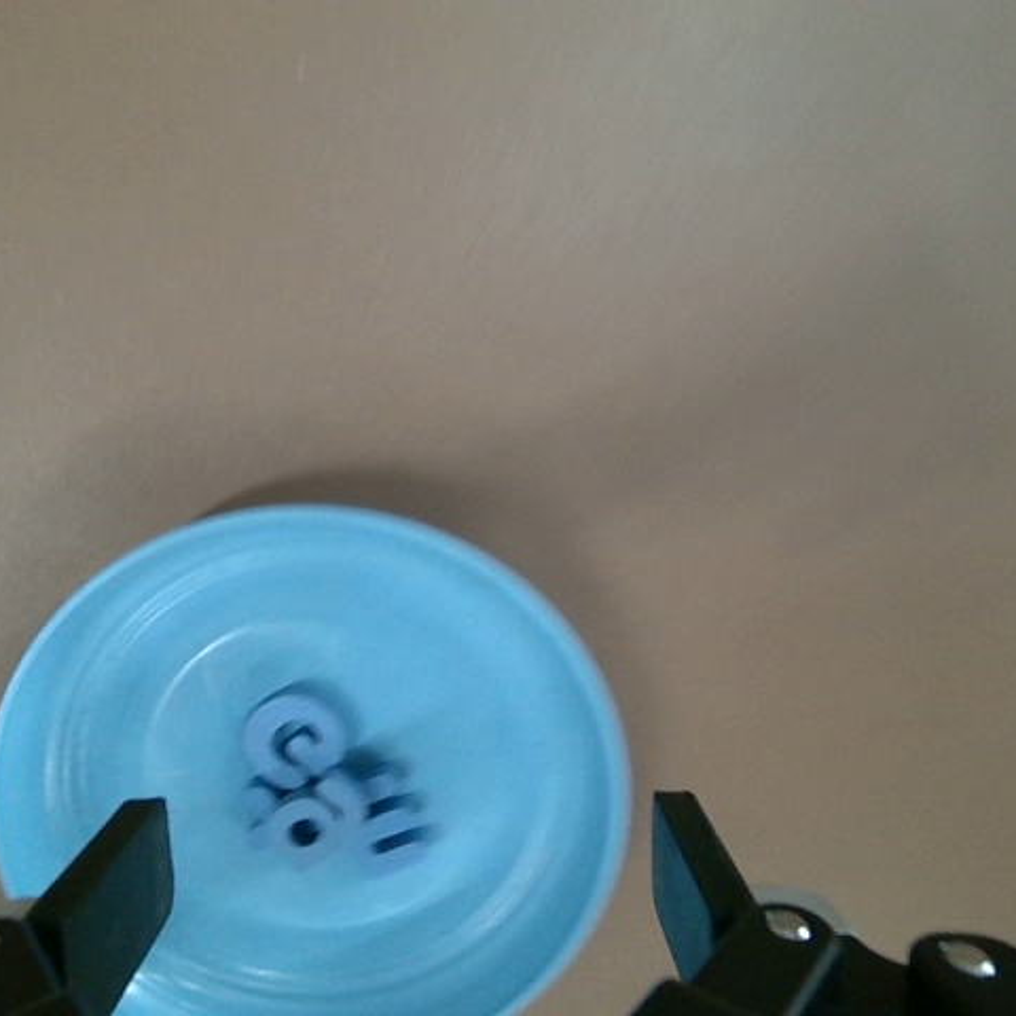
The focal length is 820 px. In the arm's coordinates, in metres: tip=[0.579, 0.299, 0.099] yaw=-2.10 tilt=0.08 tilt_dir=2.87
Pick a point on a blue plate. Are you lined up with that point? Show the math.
Blue plate: at (100, 657)
Spot straight below the gripper: (421, 639)
Error right in the picture ~ -0.098 m
Error up in the picture ~ -0.001 m
Picture right, in the arm's axes = (cos(yaw), sin(yaw)) = (cos(-2.10), sin(-2.10)) = (-0.505, -0.863)
Picture up, in the arm's axes = (-sin(yaw), cos(yaw)) = (0.863, -0.505)
Move = error right * picture right + error up * picture up = -0.098 * (-0.505, -0.863) + (-0.001) * (0.863, -0.505) = (0.049, 0.085) m
Goal = tip + move = (0.579, 0.299) + (0.049, 0.085) = (0.628, 0.384) m
Length of the move = sqrt(0.049**2 + 0.085**2) = 0.098 m
Lined up (within 0.02 m)? 0.098 >= 0.02, so no
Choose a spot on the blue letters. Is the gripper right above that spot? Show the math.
Blue letters: at (322, 782)
Spot straight below the gripper: (421, 639)
Error right in the picture ~ -0.032 m
Error up in the picture ~ -0.046 m
Picture right, in the arm's axes = (cos(yaw), sin(yaw)) = (cos(-2.10), sin(-2.10)) = (-0.505, -0.863)
Picture up, in the arm's axes = (-sin(yaw), cos(yaw)) = (0.863, -0.505)
Move = error right * picture right + error up * picture up = -0.032 * (-0.505, -0.863) + (-0.046) * (0.863, -0.505) = (-0.024, 0.051) m
Goal = tip + move = (0.579, 0.299) + (-0.024, 0.051) = (0.555, 0.350) m
Length of the move = sqrt((-0.024)**2 + 0.051**2) = 0.056 m
Lined up (within 0.02 m)? 0.056 >= 0.02, so no
